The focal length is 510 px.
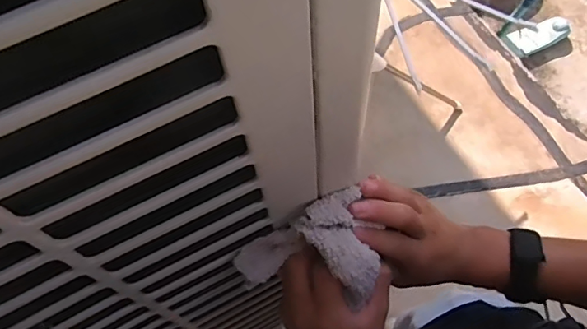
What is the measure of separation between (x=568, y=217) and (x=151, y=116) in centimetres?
171.4

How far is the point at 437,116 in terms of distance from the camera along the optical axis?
1755 millimetres

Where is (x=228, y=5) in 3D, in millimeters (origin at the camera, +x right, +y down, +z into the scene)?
(-20, -49, 155)

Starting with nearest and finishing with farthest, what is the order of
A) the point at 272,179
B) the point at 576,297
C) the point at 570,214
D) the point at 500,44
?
the point at 272,179, the point at 576,297, the point at 570,214, the point at 500,44

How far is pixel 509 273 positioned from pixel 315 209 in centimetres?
21.1

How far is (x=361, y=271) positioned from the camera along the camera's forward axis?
1.123 feet

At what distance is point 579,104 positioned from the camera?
8.035 ft

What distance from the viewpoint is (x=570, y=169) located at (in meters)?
1.729

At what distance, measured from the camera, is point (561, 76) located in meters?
2.491

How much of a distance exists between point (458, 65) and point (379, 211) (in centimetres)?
162.1

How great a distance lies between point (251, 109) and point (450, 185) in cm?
150.5

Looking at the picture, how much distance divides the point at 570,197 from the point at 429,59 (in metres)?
0.680

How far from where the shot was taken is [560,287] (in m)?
0.418

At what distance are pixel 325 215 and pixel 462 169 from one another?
1.467m

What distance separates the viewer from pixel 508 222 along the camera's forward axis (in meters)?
1.616

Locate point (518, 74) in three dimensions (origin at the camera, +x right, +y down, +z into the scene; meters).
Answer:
(0.825, -0.331, 1.864)

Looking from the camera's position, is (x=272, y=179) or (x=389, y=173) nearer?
(x=272, y=179)

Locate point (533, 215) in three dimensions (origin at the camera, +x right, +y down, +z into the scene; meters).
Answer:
(0.761, 0.160, 1.617)

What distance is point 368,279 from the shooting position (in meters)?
0.348

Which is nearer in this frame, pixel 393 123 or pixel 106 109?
pixel 106 109

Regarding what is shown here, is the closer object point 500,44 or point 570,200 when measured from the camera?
point 570,200

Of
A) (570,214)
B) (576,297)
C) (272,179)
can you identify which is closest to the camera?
(272,179)

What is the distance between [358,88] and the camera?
0.852 feet
